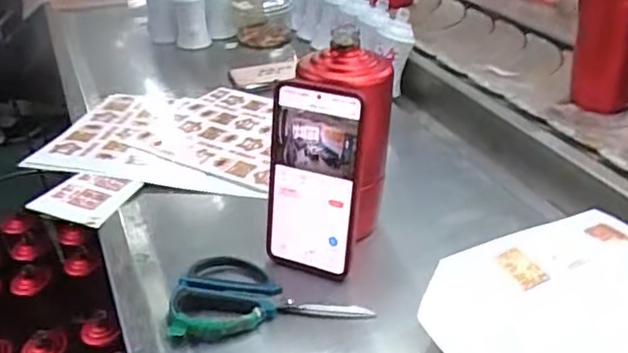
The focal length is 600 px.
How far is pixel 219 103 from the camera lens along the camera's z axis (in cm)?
85.5

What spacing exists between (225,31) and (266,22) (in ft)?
0.258

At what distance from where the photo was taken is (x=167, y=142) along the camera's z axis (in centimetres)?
75.4

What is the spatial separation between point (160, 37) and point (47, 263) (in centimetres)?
52.4

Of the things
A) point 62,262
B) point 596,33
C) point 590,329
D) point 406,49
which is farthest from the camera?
point 62,262

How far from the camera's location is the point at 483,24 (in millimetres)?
1030

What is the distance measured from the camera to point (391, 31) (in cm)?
87.8

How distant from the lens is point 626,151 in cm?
67.2

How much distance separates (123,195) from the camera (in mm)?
643

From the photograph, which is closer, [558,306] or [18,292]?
[558,306]

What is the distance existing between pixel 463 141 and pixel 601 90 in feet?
0.597

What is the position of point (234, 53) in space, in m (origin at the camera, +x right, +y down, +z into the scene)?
(-0.143, -0.221, 1.073)

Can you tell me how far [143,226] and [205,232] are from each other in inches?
2.68

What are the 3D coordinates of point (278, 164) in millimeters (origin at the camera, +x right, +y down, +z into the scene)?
(-30, -10, 518)

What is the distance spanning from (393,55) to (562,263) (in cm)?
47.2

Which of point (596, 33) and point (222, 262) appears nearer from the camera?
point (222, 262)

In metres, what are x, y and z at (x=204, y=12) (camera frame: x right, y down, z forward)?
(-0.191, -0.285, 1.044)

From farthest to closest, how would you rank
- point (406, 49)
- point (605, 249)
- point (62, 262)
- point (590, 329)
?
1. point (62, 262)
2. point (406, 49)
3. point (605, 249)
4. point (590, 329)

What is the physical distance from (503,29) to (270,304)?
72.1 cm

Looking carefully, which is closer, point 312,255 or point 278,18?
point 312,255

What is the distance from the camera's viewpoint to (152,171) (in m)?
0.680

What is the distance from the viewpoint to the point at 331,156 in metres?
0.501

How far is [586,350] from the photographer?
44.3 centimetres
